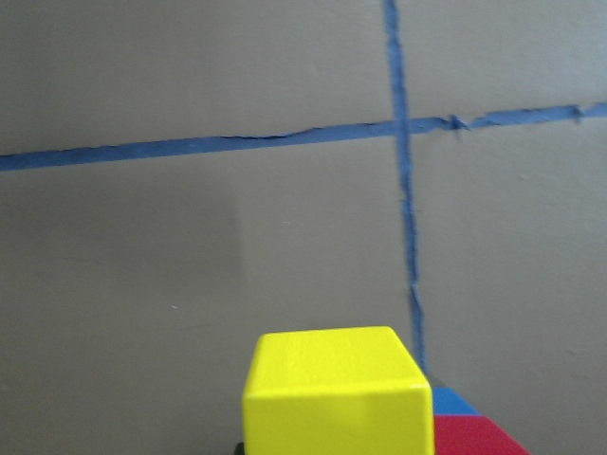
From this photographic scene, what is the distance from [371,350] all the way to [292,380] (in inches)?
1.25

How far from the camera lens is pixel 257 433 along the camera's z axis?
122 mm

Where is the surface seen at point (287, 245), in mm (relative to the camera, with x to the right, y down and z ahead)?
(-10, 10, 285)

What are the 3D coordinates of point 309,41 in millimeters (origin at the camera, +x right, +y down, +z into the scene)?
(4, -123, 286)

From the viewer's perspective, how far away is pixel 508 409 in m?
0.299

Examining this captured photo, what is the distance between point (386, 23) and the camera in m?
0.291

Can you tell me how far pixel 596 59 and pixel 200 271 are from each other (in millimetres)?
306

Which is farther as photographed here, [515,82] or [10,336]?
[515,82]

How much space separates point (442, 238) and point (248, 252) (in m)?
0.129

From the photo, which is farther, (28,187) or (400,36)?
(400,36)

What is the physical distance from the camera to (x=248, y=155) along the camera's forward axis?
0.927 ft

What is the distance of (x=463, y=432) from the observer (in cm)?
22.4

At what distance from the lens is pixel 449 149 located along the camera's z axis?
0.967 feet

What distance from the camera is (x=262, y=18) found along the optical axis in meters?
0.283

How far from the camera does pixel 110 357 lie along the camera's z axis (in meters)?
0.275

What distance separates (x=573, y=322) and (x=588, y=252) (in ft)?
0.163

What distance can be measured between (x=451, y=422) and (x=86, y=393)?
0.713 ft

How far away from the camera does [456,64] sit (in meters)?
0.295

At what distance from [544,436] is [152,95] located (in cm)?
34.7

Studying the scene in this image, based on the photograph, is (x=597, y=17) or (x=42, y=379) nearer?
(x=42, y=379)

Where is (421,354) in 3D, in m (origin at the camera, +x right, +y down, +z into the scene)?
(0.078, 0.083, 0.293)
